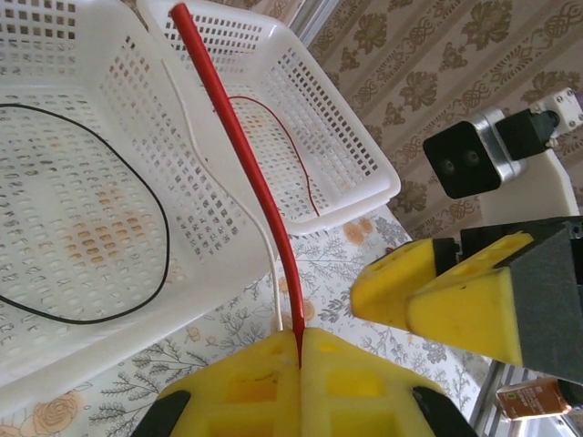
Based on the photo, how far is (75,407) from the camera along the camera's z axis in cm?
26.7

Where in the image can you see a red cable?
[246,164]

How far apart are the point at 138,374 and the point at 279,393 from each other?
29.0 cm

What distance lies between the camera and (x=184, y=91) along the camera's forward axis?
1.174 feet

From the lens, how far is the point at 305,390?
64 millimetres

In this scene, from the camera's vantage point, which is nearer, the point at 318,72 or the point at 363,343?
the point at 363,343

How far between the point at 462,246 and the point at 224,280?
0.17 meters

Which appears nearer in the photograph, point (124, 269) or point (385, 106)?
point (124, 269)

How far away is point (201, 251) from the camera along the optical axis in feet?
1.20

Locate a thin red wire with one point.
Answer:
(305, 173)

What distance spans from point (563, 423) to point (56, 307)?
77.6cm

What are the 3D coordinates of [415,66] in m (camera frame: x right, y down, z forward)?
(0.211, -0.266, 0.613)

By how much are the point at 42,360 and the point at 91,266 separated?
0.08 meters

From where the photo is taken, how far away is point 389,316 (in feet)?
0.62

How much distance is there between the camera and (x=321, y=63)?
726 millimetres

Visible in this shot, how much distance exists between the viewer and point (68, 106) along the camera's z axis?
392 millimetres

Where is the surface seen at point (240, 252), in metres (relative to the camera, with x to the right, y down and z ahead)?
(-0.051, 0.031, 0.334)

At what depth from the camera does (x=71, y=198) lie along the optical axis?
342mm

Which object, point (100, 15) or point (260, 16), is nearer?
point (100, 15)

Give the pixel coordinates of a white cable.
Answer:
(273, 273)
